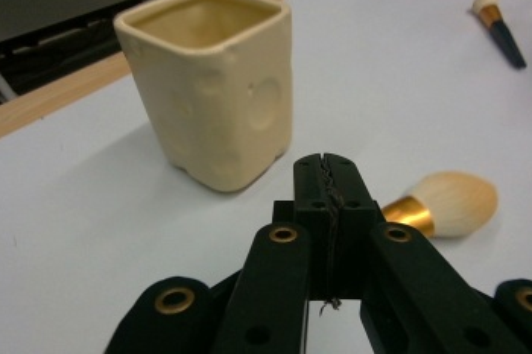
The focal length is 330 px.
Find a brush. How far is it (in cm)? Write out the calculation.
Location: (447, 205)
Edge pixels: (389, 204), (496, 204)
Size in the image = 496 - 389 = 107 px
Physical size ~ 6.4 cm
Distance from the camera = focal length * physical size / size in the image = 330 * 6.4 / 107 = 19.7 cm
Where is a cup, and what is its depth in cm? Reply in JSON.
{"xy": [204, 38], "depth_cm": 23.8}
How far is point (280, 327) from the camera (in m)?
0.048
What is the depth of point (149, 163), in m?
0.260
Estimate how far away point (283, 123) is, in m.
0.234
